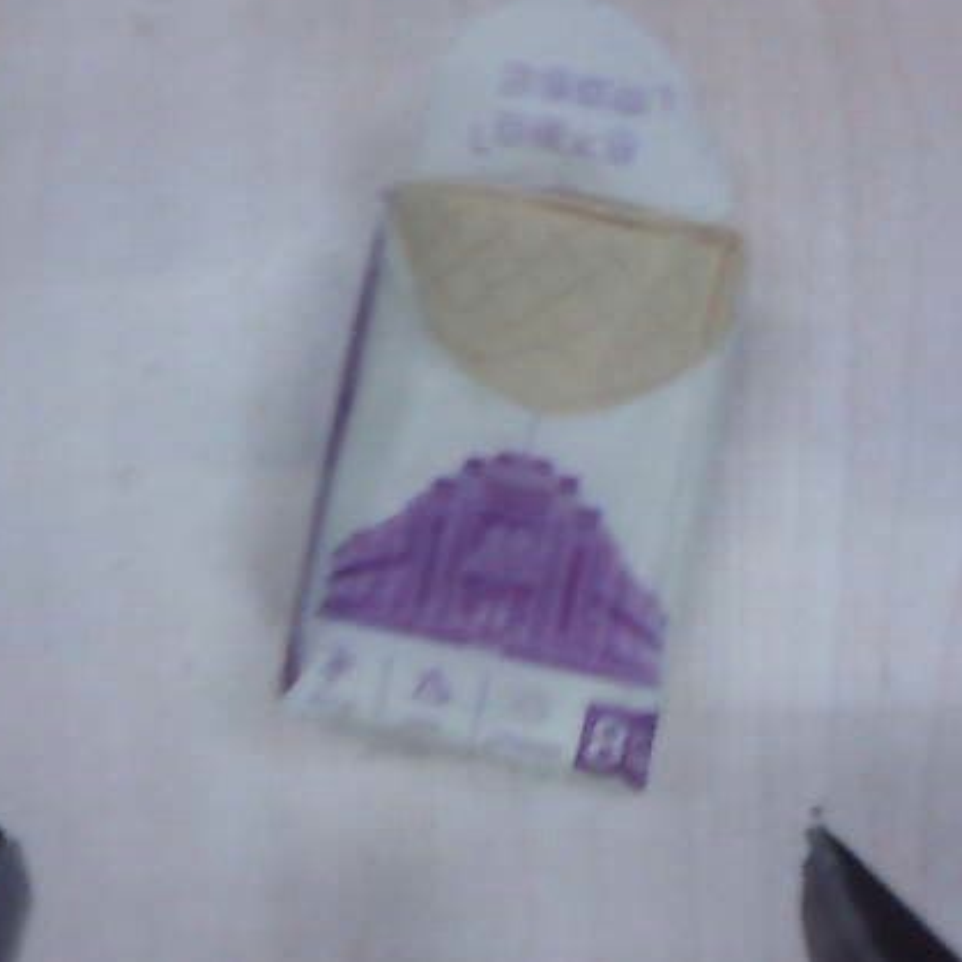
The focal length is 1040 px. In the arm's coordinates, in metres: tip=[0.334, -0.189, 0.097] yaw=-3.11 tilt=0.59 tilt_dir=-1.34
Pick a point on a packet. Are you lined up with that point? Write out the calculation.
Packet: pixel (509, 535)
Spot straight below the gripper: (478, 755)
Error right in the picture ≈ 0.004 m
Error up in the picture ≈ 0.029 m
Picture right, in the arm's axes = (cos(yaw), sin(yaw)) = (cos(-3.11), sin(-3.11)) = (-1.000, -0.032)
Picture up, in the arm's axes = (-sin(yaw), cos(yaw)) = (0.032, -1.000)
Move = error right * picture right + error up * picture up = 0.004 * (-1.000, -0.032) + 0.029 * (0.032, -1.000) = (-0.003, -0.029) m
Goal = tip + move = (0.334, -0.189) + (-0.003, -0.029) = (0.331, -0.218) m
Distance to move = sqrt((-0.003)^2 + (-0.029)^2) = 0.029 m
Lined up (within 0.02 m)? 0.029 >= 0.02, so no
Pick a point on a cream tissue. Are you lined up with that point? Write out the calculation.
Cream tissue: pixel (567, 316)
Spot straight below the gripper: (478, 755)
Error right in the picture ≈ 0.011 m
Error up in the picture ≈ 0.059 m
Picture right, in the arm's axes = (cos(yaw), sin(yaw)) = (cos(-3.11), sin(-3.11)) = (-1.000, -0.032)
Picture up, in the arm's axes = (-sin(yaw), cos(yaw)) = (0.032, -1.000)
Move = error right * picture right + error up * picture up = 0.011 * (-1.000, -0.032) + 0.059 * (0.032, -1.000) = (-0.009, -0.059) m
Goal = tip + move = (0.334, -0.189) + (-0.009, -0.059) = (0.325, -0.248) m
Distance to move = sqrt((-0.009)^2 + (-0.059)^2) = 0.060 m
Lined up (within 0.02 m)? 0.060 >= 0.02, so no
